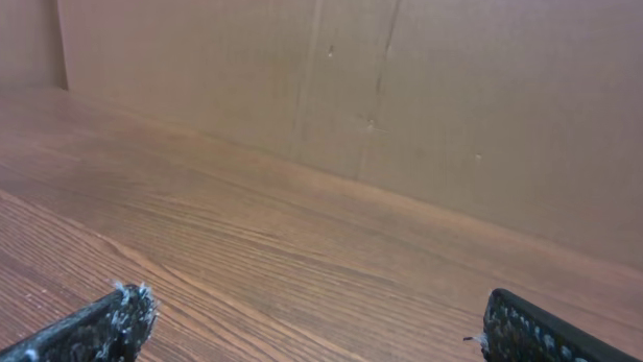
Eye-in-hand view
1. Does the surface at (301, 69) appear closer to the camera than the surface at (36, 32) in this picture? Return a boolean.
True
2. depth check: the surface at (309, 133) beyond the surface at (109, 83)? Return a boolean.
False
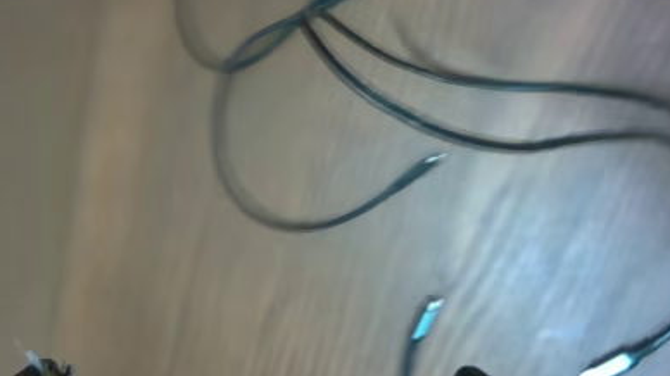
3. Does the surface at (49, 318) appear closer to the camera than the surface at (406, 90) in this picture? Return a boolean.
False
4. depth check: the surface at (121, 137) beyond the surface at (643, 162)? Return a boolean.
True
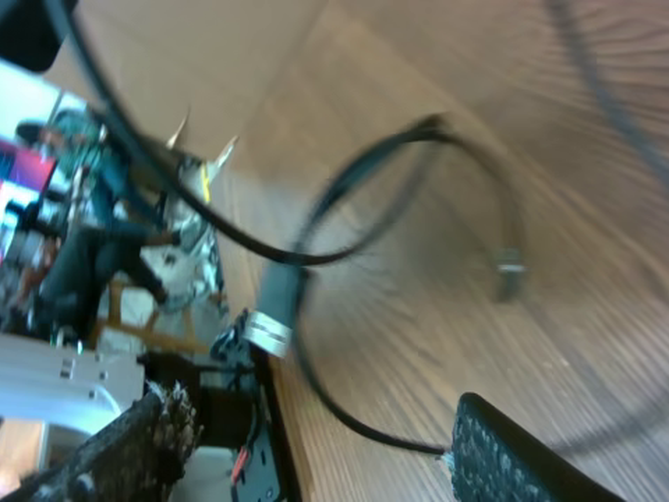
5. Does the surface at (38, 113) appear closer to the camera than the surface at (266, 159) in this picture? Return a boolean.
False
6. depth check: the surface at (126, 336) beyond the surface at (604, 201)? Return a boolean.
True
